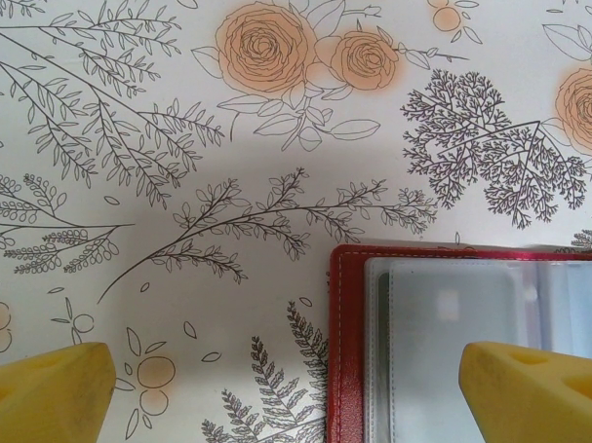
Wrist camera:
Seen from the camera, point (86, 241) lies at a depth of 0.135 m.
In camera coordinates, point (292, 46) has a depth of 0.153 m.
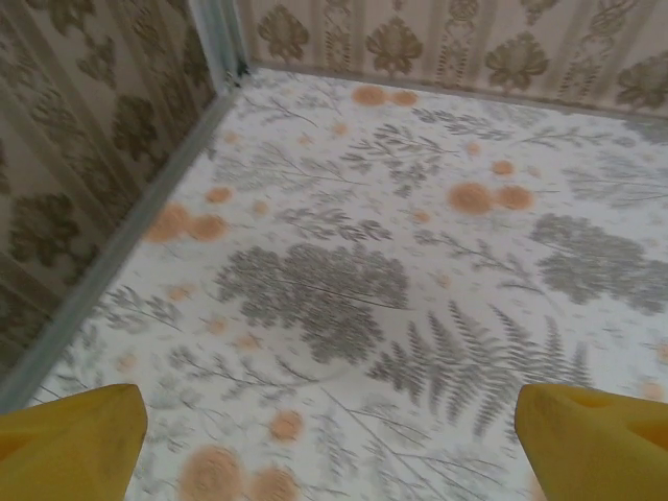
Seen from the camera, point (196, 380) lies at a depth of 0.290 m.
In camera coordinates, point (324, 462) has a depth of 0.257 m.
